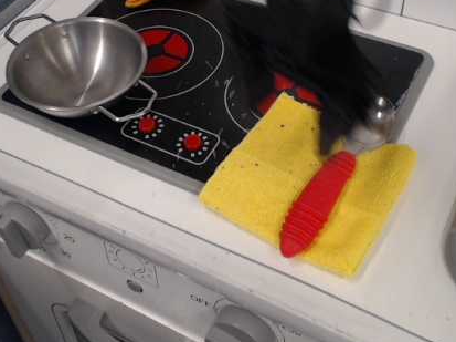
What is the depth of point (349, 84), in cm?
34.8
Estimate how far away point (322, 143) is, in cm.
37.5
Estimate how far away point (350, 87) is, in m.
0.346
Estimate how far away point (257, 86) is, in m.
0.409
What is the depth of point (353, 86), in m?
0.347
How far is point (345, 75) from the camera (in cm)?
33.9
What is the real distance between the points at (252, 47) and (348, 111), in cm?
6.8
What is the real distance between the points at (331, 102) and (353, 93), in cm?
1.3
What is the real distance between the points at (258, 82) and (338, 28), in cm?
6.8
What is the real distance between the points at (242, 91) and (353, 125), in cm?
6.9
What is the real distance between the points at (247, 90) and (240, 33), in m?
0.037
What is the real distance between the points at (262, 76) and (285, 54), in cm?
5.7
